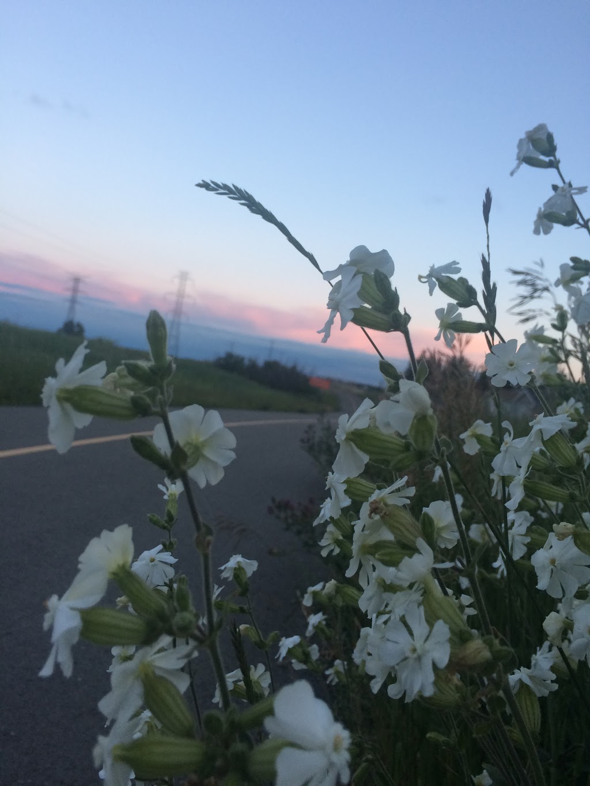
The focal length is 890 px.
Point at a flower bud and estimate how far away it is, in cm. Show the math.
Pixel: (97, 402)
Opposite edges: (56, 391), (136, 412)
Span in pixels = √((136 − 56)² + (412 − 391)²) = 83 px
Real span ≈ 2.0 cm
Distance = focal length × real span ÷ span in pixels = 890 × 2.0 ÷ 83 = 21.4 cm
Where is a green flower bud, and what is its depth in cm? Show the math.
Pixel: (161, 756)
Opposite edges: (112, 756), (204, 755)
Span in pixels = √((204 − 112)² + (756 − 755)²) = 92 px
Real span ≈ 2.0 cm
Distance = focal length × real span ÷ span in pixels = 890 × 2.0 ÷ 92 = 19.3 cm
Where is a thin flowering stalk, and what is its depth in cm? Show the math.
Pixel: (204, 564)
Opposite edges: (163, 382), (227, 707)
Span in pixels = √((227 − 163)² + (707 − 382)²) = 331 px
Real span ≈ 7.6 cm
Distance = focal length × real span ÷ span in pixels = 890 × 7.6 ÷ 331 = 20.4 cm
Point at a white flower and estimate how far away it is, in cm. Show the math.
Pixel: (64, 410)
Opposite edges: (57, 452), (84, 341)
Span in pixels = √((84 − 57)² + (452 − 341)²) = 114 px
Real span ≈ 2.8 cm
Distance = focal length × real span ÷ span in pixels = 890 × 2.8 ÷ 114 = 21.9 cm
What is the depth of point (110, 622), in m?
0.20
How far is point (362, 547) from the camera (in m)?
0.26
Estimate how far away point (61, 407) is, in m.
0.22
